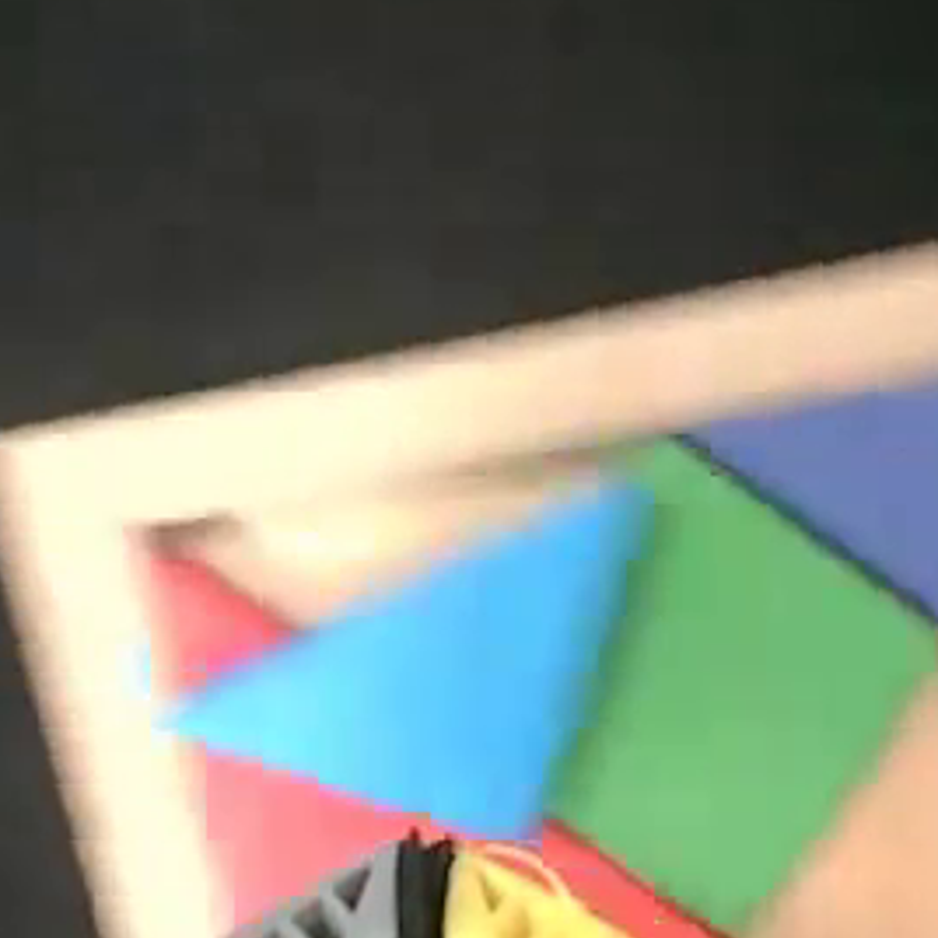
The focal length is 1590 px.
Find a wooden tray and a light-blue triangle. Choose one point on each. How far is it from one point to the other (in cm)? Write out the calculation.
Wooden tray: pixel (631, 397), depth ≈ 14.9 cm
Light-blue triangle: pixel (421, 691), depth ≈ 15.1 cm
Gap across the image ≈ 3.4 cm
Depth gap = 15.1 - 14.9 = 0.2 cm
Straight-line distance = √(gap across the image² + depth gap²) = √(3.4² + 0.2²) = 3.4 cm
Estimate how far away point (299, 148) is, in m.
0.147
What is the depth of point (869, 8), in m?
0.147
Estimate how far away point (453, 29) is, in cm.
14.5
